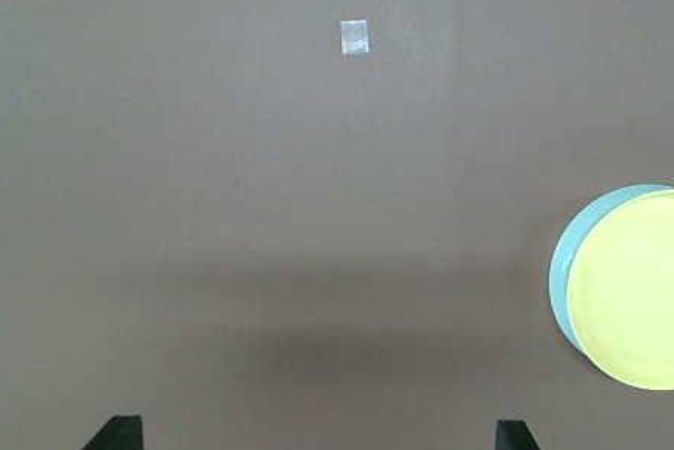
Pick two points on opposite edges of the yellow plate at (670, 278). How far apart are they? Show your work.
True size ≈ 17.9 cm
Opposite edges: (668, 190), (668, 389)
Size in pixels = 389 - 190 = 199 px
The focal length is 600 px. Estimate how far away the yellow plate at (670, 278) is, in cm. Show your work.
Depth = focal length × true size / size in pixels = 600 × 17.9 / 199 = 54.0 cm
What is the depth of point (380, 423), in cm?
58.8
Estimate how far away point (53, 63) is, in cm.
54.4
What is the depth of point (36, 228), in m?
0.565
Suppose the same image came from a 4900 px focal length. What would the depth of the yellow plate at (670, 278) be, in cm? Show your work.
Depth = focal length × true size / size in pixels = 4900 × 17.9 / 199 = 440.8 cm
